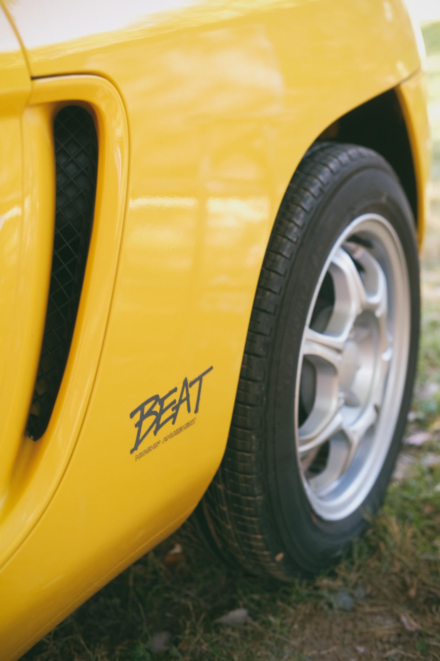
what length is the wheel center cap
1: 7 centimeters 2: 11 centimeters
1
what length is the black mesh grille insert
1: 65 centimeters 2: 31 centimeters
2
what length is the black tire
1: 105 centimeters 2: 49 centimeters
2
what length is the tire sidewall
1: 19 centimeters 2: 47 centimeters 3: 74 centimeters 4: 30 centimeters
2
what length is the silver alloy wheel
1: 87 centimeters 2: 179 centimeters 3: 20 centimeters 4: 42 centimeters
4
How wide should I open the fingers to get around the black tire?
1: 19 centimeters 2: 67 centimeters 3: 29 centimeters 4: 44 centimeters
1
